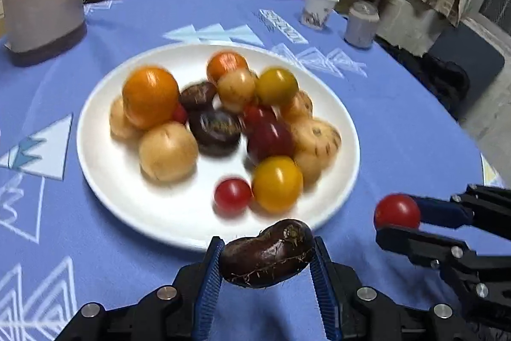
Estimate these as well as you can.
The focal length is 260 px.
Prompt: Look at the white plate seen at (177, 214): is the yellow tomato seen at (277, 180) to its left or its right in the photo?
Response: right

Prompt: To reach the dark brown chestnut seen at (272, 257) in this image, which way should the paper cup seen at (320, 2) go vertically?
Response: down

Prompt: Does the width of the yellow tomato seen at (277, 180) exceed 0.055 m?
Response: no

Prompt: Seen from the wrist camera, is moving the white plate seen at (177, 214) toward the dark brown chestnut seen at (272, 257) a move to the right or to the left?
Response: right

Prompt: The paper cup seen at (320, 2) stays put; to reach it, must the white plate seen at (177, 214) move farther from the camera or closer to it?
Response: farther

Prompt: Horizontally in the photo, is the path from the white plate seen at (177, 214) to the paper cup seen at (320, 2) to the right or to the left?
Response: right

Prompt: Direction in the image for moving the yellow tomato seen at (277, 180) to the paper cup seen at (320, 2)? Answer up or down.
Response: up

